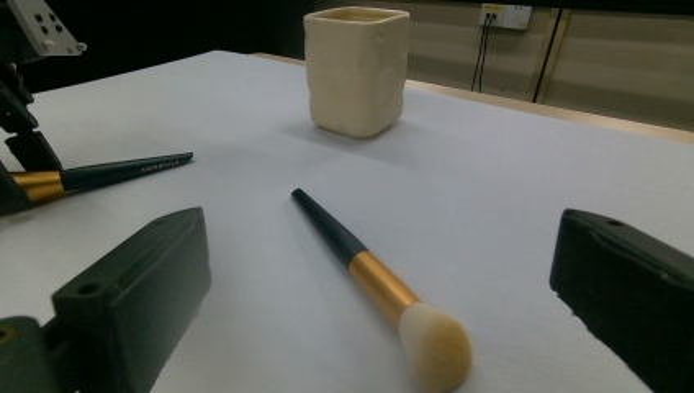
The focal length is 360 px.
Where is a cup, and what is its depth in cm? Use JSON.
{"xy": [357, 36], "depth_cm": 29.4}
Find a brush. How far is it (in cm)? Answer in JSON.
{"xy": [437, 347], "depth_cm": 14.5}
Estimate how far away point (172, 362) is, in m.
0.164
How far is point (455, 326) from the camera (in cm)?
14.9
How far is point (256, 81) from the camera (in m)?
0.523
